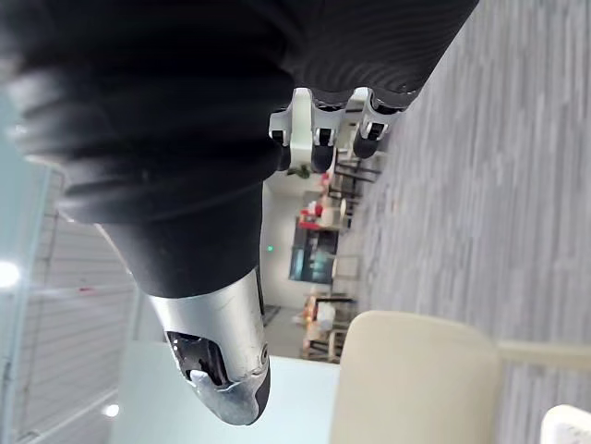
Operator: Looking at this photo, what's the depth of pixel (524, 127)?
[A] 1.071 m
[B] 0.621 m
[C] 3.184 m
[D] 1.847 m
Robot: A
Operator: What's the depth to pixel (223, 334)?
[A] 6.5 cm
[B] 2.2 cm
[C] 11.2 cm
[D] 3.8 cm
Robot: A
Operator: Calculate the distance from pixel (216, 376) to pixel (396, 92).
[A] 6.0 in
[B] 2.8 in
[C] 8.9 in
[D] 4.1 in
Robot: D
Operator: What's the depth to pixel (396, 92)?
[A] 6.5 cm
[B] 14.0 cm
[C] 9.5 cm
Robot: C
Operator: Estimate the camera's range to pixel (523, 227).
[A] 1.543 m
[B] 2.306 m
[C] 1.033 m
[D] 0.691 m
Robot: C
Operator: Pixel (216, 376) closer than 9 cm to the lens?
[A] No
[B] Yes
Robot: B
